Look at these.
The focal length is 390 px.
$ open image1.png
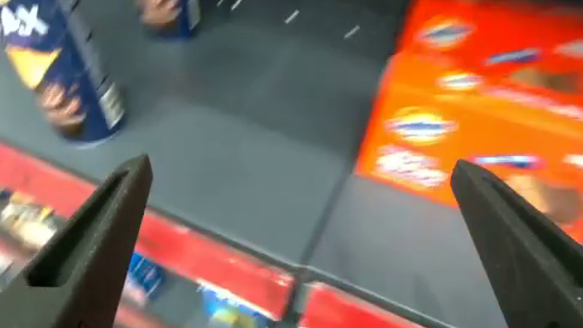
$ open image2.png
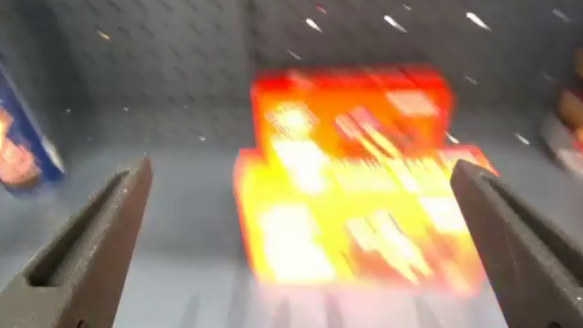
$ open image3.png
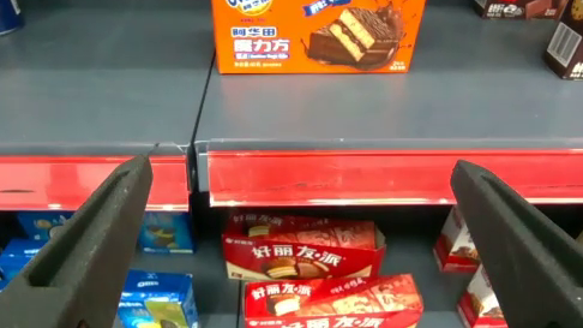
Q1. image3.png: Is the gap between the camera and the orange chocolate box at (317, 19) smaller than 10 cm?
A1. No.

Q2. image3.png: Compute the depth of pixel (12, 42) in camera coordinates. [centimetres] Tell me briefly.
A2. 37.1 cm from the camera.

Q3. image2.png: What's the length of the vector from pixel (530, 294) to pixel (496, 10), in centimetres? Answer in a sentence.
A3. It's about 29.4 cm.

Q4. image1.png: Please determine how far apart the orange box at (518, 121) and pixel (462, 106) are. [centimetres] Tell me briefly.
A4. About 3.1 cm apart.

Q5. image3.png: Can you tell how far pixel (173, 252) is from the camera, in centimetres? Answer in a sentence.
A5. I'd estimate 62.1 cm.

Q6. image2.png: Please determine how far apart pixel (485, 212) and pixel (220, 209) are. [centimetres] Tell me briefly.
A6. Just about 30.4 cm.

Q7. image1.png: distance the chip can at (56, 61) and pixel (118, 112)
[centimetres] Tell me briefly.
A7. Estimated: 7.0 cm.

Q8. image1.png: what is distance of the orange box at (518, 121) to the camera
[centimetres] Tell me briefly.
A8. 22.2 cm or so.

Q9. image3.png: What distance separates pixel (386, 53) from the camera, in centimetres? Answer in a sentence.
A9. It's 31.3 cm away.

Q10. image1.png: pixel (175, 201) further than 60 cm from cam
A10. No.

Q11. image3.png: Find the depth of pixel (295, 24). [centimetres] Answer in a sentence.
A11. The depth is 29.6 cm.

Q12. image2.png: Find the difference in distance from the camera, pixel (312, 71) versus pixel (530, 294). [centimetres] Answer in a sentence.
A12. It's 27.3 cm farther away.

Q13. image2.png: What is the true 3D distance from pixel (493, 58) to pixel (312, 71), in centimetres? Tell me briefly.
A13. About 15.2 cm apart.

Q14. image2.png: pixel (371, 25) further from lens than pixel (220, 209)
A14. No.

